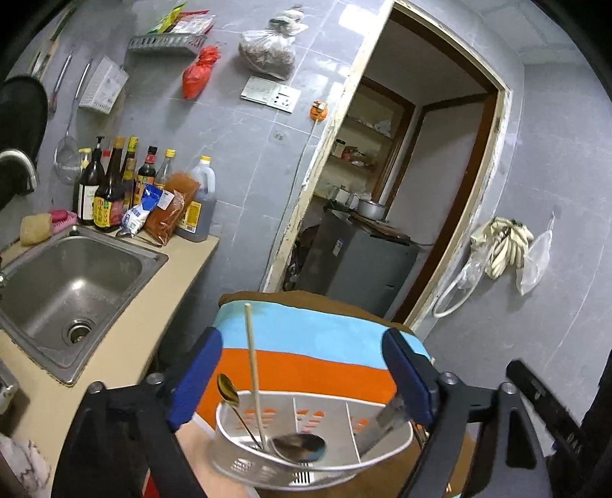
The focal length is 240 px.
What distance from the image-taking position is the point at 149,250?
20.26 inches

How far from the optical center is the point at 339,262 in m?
1.268

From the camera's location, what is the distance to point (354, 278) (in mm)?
1312

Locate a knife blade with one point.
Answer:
(386, 420)

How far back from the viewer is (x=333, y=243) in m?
1.385

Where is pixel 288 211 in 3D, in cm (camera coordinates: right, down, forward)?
(-4.4, -18.2, 75.8)

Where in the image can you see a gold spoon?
(228, 391)

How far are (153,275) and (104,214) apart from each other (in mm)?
264

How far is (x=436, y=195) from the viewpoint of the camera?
51.47 inches

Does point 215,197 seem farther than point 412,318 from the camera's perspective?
No

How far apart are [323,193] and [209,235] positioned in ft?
4.727

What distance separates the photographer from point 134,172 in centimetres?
60.2

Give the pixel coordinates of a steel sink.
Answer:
(73, 280)

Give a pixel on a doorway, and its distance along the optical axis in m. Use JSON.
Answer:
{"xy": [402, 184], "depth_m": 1.756}

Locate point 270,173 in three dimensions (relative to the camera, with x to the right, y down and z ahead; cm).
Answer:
(-10.0, -29.4, 69.5)

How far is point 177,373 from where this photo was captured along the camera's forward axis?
75 millimetres

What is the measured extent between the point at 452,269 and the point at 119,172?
130.7 centimetres

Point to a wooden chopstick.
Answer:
[253, 368]

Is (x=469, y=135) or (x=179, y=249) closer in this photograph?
(x=179, y=249)

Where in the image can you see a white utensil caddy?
(341, 434)

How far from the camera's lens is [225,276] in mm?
823

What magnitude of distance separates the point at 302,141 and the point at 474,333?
1013mm

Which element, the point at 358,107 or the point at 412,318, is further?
the point at 358,107
